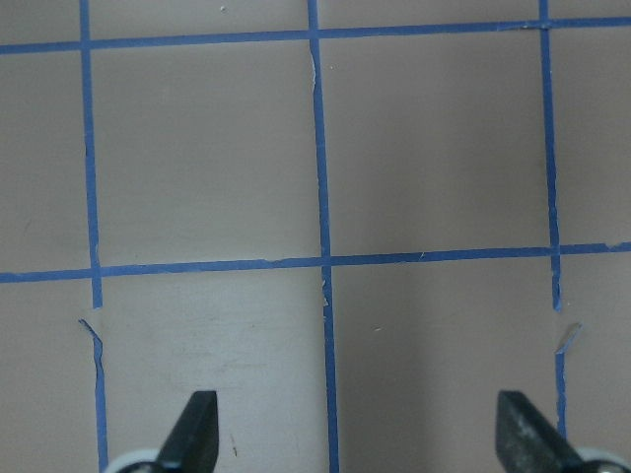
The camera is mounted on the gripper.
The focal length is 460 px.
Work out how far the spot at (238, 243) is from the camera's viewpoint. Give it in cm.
47.8

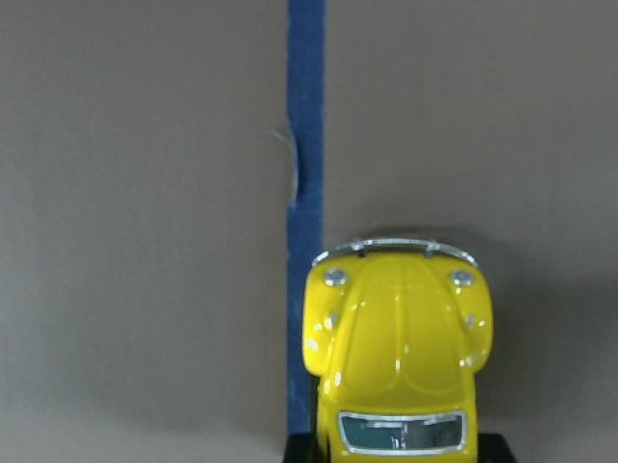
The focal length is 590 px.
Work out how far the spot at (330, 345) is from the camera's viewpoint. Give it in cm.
13.5

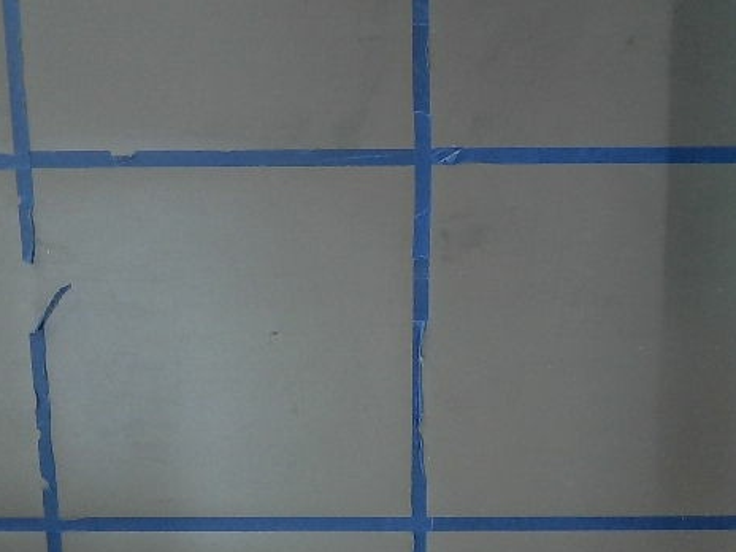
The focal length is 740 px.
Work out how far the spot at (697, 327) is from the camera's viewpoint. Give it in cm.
45.9

